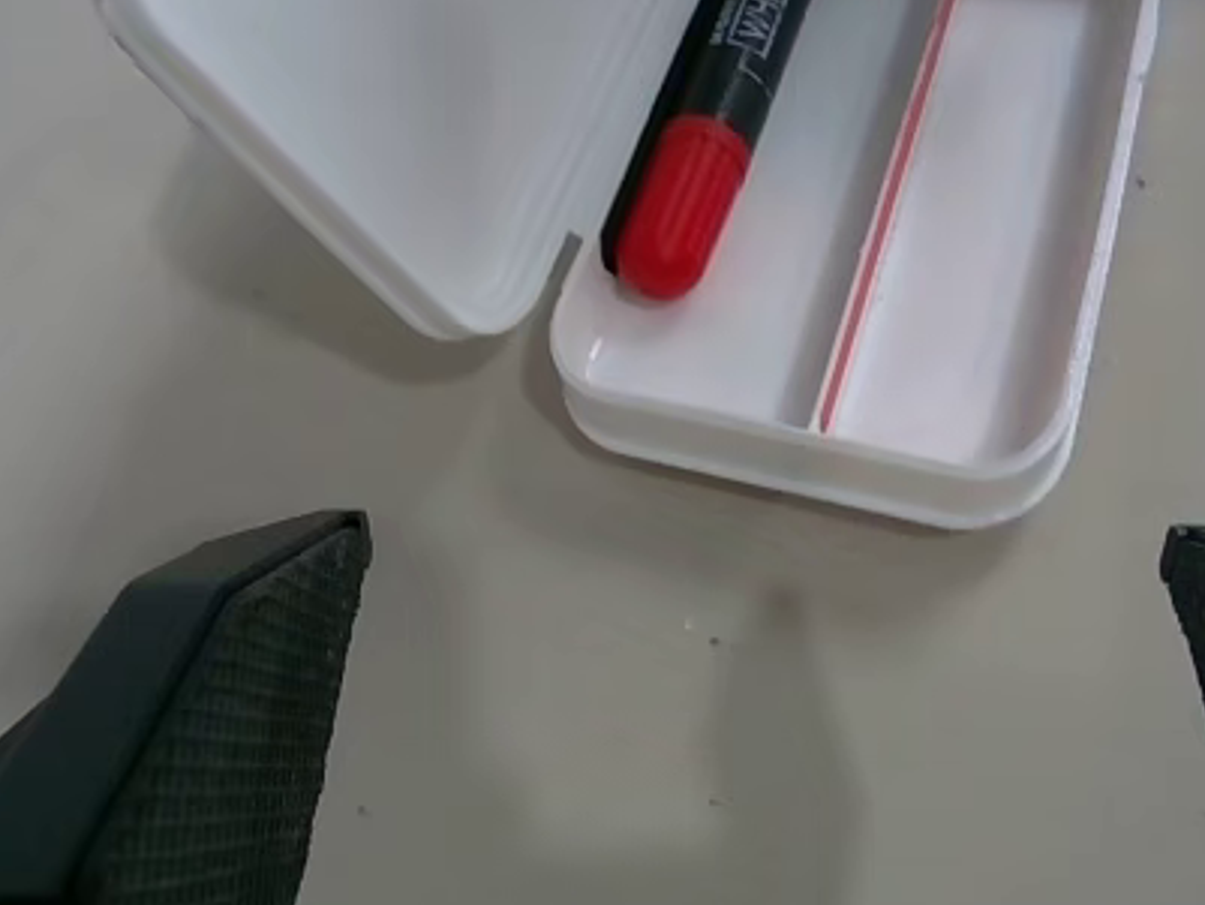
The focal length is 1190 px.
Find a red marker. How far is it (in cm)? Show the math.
Pixel: (701, 160)
Opposite edges: (706, 43), (784, 76)
Apparent size = sqrt((784 - 706)^2 + (76 - 43)^2) = 85 px
Actual size: about 1.6 cm
Distance from the camera = focal length * actual size / apparent size = 1190 * 1.6 / 85 = 22.4 cm
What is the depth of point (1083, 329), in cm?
18.4
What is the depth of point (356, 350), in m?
0.227
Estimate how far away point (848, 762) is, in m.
0.177
